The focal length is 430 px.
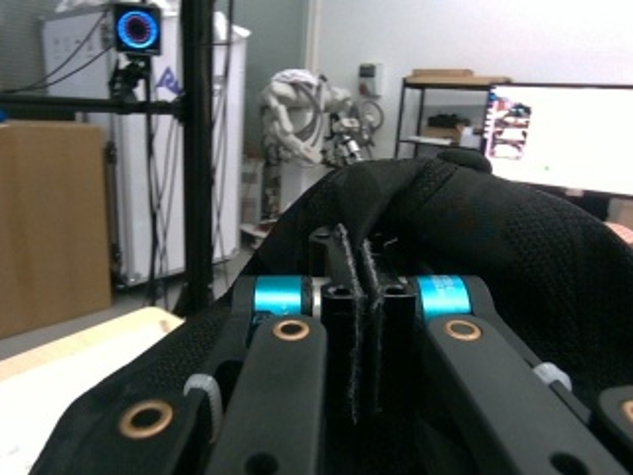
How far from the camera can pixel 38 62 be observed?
7.410ft

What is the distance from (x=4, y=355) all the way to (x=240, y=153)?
4.985 feet

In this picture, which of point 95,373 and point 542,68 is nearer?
point 95,373

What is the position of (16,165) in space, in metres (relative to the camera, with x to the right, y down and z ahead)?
(-1.193, -0.287, 1.664)

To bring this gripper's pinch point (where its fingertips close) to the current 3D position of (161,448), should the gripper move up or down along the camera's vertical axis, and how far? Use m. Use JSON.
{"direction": "down", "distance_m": 0.018}

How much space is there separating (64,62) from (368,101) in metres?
2.237

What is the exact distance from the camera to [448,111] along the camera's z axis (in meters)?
3.259

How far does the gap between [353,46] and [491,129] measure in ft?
7.547

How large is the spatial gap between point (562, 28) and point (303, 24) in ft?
6.461

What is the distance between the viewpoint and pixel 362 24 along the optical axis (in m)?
3.502

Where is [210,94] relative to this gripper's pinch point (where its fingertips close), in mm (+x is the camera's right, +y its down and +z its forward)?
(-360, -485, 1310)

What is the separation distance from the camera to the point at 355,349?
0.274 feet

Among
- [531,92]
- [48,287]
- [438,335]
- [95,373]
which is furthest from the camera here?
[48,287]

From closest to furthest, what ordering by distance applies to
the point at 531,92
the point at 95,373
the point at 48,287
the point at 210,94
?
the point at 95,373 → the point at 210,94 → the point at 531,92 → the point at 48,287

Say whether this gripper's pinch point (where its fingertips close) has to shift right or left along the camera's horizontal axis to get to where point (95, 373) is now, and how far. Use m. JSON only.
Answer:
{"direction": "left", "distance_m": 0.325}

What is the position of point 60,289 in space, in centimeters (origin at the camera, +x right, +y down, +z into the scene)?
(-114.4, 23.4, 187.8)

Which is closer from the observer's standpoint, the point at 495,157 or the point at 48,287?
the point at 495,157

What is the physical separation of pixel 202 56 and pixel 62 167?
869 millimetres

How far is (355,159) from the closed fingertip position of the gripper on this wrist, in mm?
3145

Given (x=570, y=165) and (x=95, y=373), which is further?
(x=570, y=165)

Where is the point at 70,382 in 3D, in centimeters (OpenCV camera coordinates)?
(-34.4, 20.3, 58.7)

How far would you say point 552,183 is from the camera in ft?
5.198

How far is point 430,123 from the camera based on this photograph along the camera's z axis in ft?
10.681

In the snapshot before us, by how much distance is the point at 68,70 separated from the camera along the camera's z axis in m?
2.077

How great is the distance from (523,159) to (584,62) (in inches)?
62.74

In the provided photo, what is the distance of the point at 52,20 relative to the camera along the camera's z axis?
215.6cm

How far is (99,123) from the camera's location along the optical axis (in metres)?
1.963
